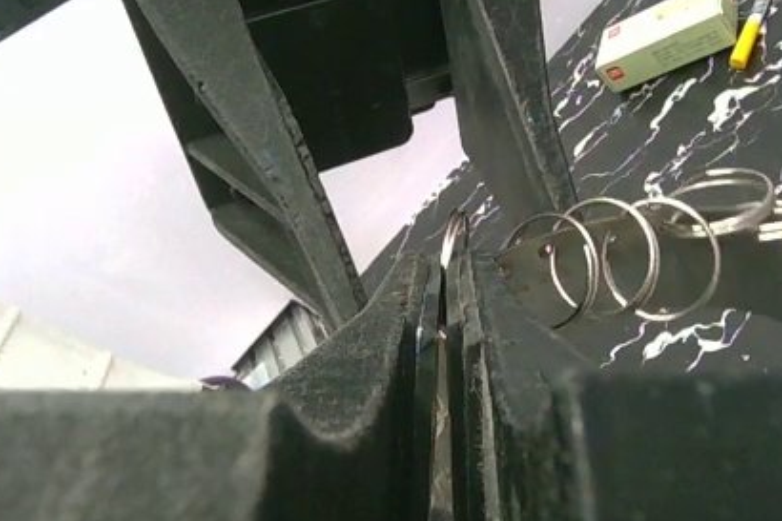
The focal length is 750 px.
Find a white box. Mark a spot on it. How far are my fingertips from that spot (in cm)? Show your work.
Where the fingertips would meet: pixel (421, 254), depth: about 14.9 cm
White box: pixel (683, 29), depth: about 57.5 cm
Ahead = object depth - fingertip depth = 57.5 - 14.9 = 42.6 cm
Right of the fingertips: about 17.8 cm
Down from the fingertips: about -12.4 cm
Distance = sqrt(ahead^2 + right^2 + down^2) = sqrt(42.6^2 + 17.8^2 + (-12.4)^2) = 47.8 cm
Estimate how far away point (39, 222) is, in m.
0.674
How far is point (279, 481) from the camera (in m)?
0.038
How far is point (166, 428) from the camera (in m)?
0.032
